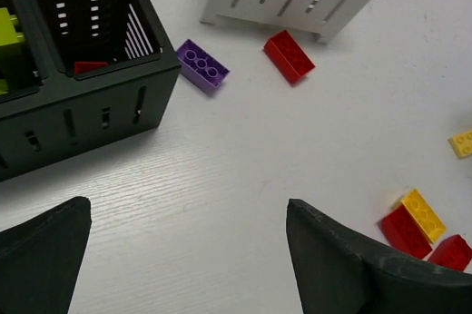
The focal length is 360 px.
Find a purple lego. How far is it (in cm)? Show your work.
Pixel: (202, 71)
Opposite edges: (178, 50), (220, 84)
Apparent size = √((220 − 178)² + (84 − 50)²) = 54 px
Physical size ≈ 6.3 cm
Distance = focal length × physical size ÷ apparent size = 360 × 6.3 ÷ 54 = 42.0 cm
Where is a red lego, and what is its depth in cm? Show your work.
Pixel: (283, 51)
Opposite edges: (273, 37), (303, 76)
Apparent size = √((303 − 273)² + (76 − 37)²) = 49 px
Physical size ≈ 6.4 cm
Distance = focal length × physical size ÷ apparent size = 360 × 6.4 ÷ 49 = 47.0 cm
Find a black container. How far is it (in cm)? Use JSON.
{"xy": [88, 14], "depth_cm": 31.9}
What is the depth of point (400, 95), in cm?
51.2
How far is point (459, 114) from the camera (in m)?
0.53
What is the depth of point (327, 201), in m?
0.43
